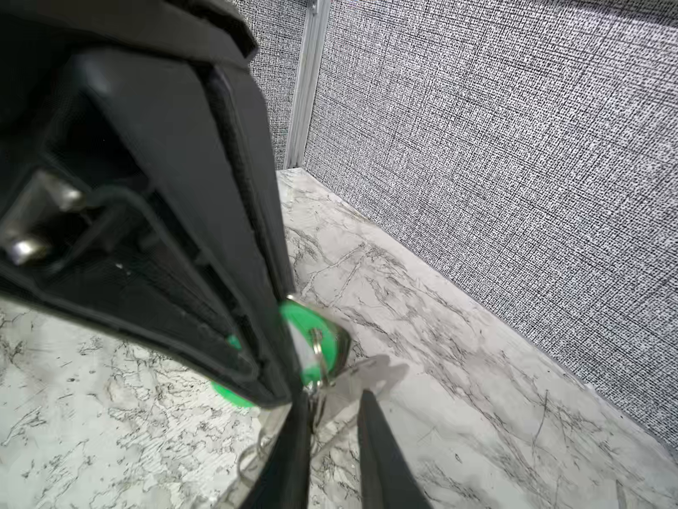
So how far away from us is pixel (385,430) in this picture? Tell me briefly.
The camera is 7.6 cm from pixel (385,430).
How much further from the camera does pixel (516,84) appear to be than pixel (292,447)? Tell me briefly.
My estimate is 39.5 cm.
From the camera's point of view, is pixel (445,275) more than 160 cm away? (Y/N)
N
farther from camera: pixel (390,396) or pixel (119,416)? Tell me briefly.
Pixel (390,396) sits farther back.
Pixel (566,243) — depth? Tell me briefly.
About 48.3 cm.
